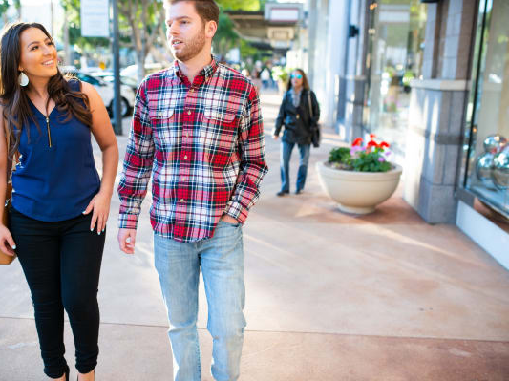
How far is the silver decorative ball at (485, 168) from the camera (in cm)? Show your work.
Opposite edges: (486, 152), (482, 180)
True size ≈ 29.5 cm
Size in the image = sqrt((486 - 482)^2 + (180 - 152)^2) = 28 px
Focal length ≈ 540 px
Depth = focal length * true size / size in the image = 540 * 29.5 / 28 = 568.9 cm
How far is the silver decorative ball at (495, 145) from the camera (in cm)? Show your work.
Opposite edges: (483, 143), (508, 143)
True size ≈ 26.6 cm
Size in the image = 508 - 483 = 25 px
Depth = focal length * true size / size in the image = 540 * 26.6 / 25 = 574.6 cm
